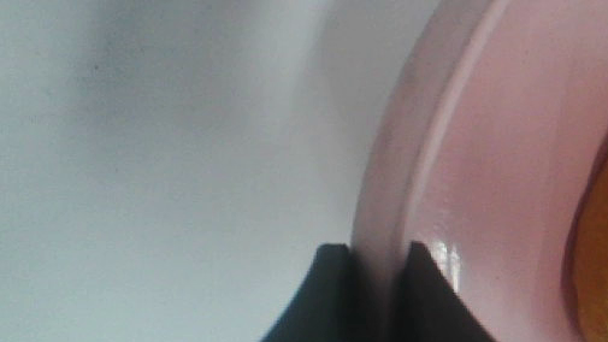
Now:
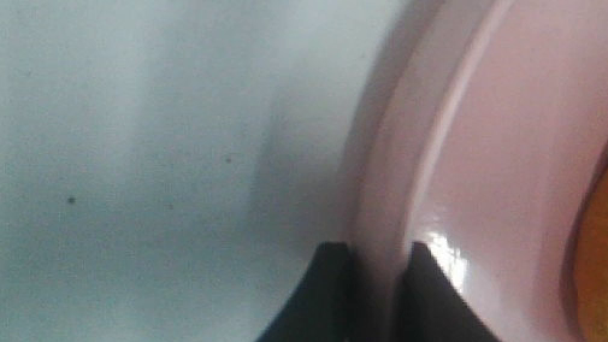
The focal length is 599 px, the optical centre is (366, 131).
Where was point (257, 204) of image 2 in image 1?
[105, 100]
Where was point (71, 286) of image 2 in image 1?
out of view
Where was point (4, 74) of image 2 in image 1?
out of view
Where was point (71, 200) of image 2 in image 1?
out of view
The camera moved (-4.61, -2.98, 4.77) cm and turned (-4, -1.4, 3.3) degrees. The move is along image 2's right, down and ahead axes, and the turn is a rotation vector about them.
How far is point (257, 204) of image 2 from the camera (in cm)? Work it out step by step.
Match in image 1: (105, 100)
Lens distortion: small
Corrected for the turn = (105, 100) rotated by (4, 1.4, -3.3) degrees = (118, 73)
Disparity in x = 118 - 257 = -139 px
Pixels from centre = 118 - 366 = -248 px
Depth = (focal length * move right - pixels from centre * move ahead) / disparity = (599 * (-4.61) - (-248) * 4.77) / (-139) = (-2761.39 - (-1182.96)) / (-139) = -1578.43 / (-139) = 11.4 cm
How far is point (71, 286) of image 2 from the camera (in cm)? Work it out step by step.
Match in image 1: out of view, so can't triangulate
Estimated depth ~ 10.0 cm
